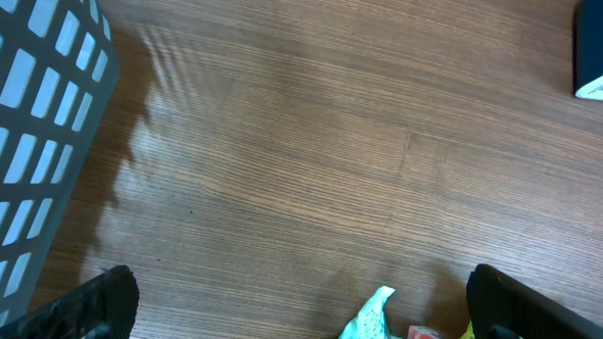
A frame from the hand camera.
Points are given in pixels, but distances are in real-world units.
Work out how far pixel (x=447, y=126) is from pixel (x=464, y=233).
9.9 cm
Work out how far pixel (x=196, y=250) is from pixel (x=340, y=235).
12.0 cm
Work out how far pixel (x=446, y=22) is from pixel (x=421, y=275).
23.7 cm
